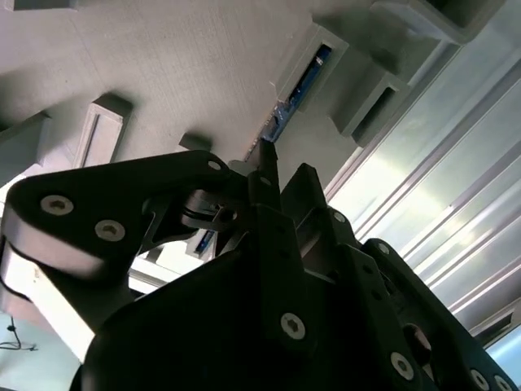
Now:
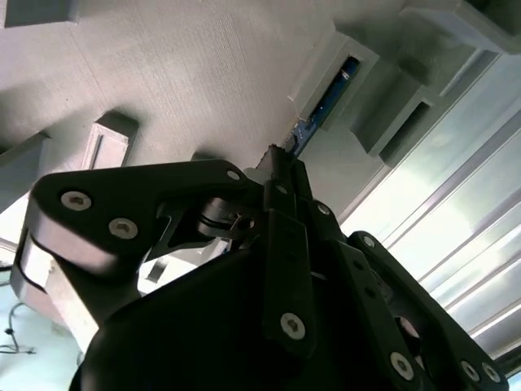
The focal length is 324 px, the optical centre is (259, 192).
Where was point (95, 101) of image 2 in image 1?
[93, 83]
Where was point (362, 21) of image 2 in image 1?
[337, 13]
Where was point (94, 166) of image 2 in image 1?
[90, 146]
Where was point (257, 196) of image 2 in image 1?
moved
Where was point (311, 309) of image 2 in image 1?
on the gripper
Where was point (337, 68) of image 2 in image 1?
[311, 54]
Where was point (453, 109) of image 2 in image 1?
[422, 96]
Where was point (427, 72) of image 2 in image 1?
[397, 61]
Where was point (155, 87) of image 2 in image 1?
[148, 71]
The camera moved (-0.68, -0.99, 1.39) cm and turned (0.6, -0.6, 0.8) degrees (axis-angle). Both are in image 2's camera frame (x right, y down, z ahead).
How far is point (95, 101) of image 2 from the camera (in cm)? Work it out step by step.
Same point in image 1: (93, 83)
Lens distortion: small
Corrected for the turn = (93, 83) rotated by (-0.6, 0.6, -0.8) degrees = (96, 90)
Parallax in y = 90 − 101 = -11 px
Pixels from centre = 90 − 192 = -102 px
Depth = (focal length × move down − pixels from centre × move ahead) ÷ parallax = (324 × (-0.99) − (-102) × 1.39) ÷ (-11) = (-320.76 − (-141.78)) ÷ (-11) = -178.98 ÷ (-11) = 16.3 cm
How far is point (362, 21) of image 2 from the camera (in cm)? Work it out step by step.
Same point in image 1: (337, 13)
Lens distortion: small
Corrected for the turn = (337, 13) rotated by (-0.6, 0.6, -0.8) degrees = (338, 16)
Parallax in x = 338 − 362 = -24 px
Pixels from centre = 338 − 259 = 79 px
Depth = (focal length × move right − pixels from centre × move ahead) ÷ parallax = (324 × (-0.68) − 79 × 1.39) ÷ (-24) = (-220.32 − 109.81) ÷ (-24) = -330.13 ÷ (-24) = 13.8 cm
